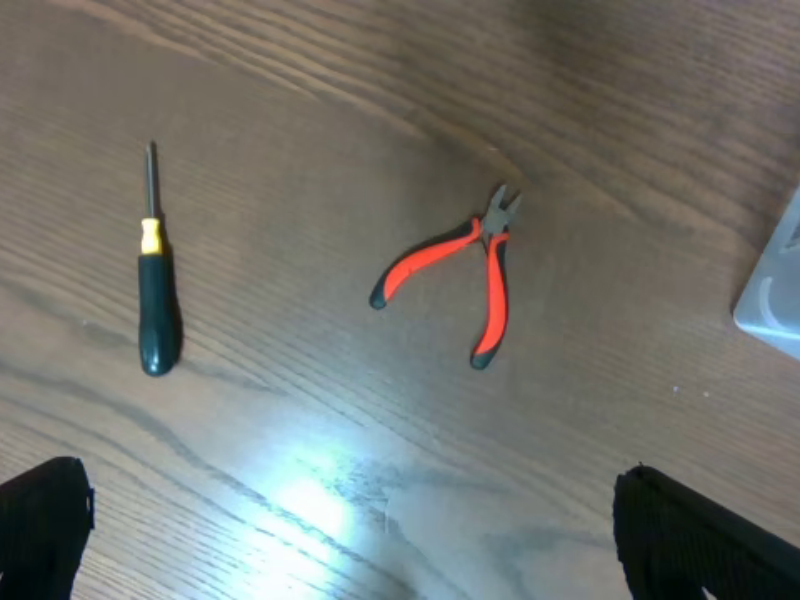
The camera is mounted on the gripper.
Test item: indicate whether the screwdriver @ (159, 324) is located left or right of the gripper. My answer: left.
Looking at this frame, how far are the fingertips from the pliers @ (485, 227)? My estimate: 26.0 centimetres.
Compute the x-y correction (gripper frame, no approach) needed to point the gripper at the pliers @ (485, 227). Aligning the claw with the pliers @ (485, 227) in gripper coordinates takes 8.0 centimetres to the right and 3.3 centimetres down.
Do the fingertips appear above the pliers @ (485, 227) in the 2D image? No.
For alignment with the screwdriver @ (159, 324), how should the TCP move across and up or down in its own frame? It's 12.1 centimetres to the left and 8.9 centimetres down in the gripper's frame.
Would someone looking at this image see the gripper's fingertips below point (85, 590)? No.
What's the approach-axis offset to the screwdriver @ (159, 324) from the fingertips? I'd say 22.5 centimetres.
